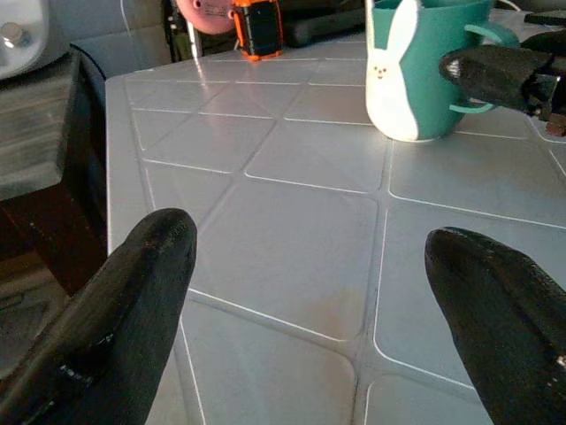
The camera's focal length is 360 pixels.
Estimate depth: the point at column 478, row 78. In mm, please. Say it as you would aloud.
two hundred four millimetres
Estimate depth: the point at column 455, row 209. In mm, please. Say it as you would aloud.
two hundred seven millimetres
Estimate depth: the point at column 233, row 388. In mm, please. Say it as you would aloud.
one hundred thirty-six millimetres
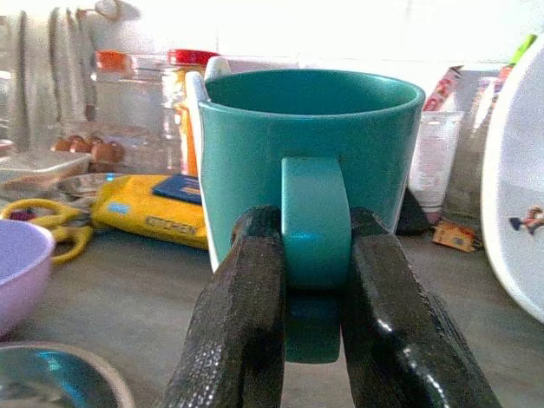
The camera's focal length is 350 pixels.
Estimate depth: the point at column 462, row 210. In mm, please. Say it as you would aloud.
five hundred thirty-seven millimetres
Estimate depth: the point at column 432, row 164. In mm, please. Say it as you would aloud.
five hundred nine millimetres
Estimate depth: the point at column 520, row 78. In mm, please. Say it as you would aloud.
three hundred sixty-seven millimetres
